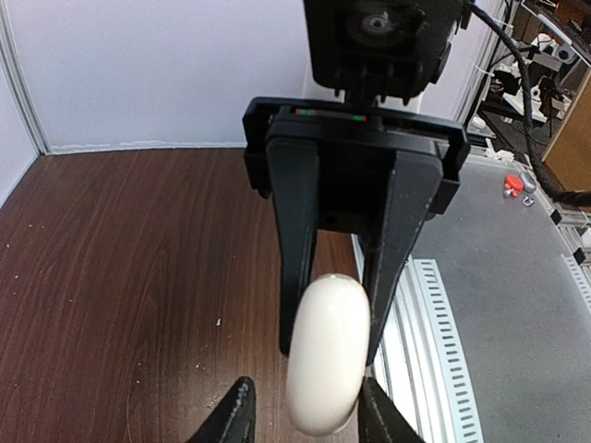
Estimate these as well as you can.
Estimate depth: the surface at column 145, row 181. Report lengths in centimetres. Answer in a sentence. The surface at column 145, row 181 lies at roughly 51.1 cm from the camera.
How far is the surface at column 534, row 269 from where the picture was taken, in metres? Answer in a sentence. From the lens, the surface at column 534, row 269 is about 0.454 m away.
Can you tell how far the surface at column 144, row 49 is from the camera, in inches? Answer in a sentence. From the viewpoint of this photo, the surface at column 144, row 49 is 18.5 in away.
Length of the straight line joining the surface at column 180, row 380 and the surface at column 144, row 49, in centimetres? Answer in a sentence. Going straight from the surface at column 180, row 380 to the surface at column 144, row 49 covers 56.6 cm.
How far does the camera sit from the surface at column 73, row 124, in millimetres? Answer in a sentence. In camera coordinates, the surface at column 73, row 124 has a depth of 563 mm.
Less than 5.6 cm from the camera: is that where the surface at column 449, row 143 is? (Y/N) N
